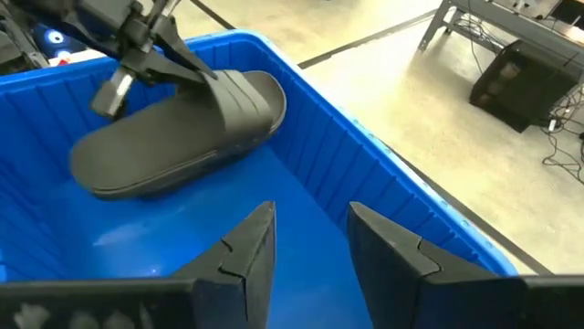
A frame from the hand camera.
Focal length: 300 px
- tool tip to the black slide seen at (173, 137) (cm): 27
